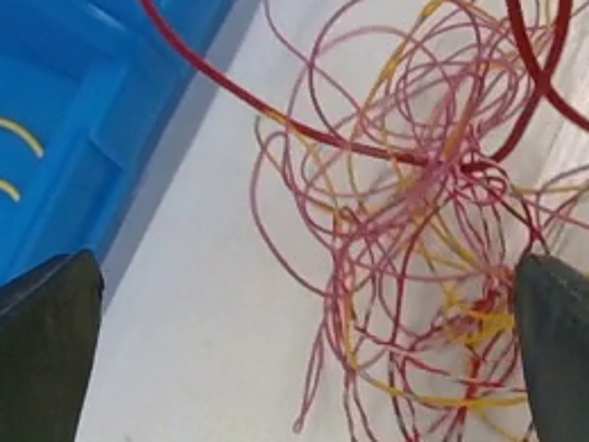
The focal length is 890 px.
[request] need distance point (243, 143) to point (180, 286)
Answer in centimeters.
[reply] 6.1 cm.
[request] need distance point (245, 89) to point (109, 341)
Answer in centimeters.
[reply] 11.2 cm.
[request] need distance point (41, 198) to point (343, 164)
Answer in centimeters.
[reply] 11.0 cm.
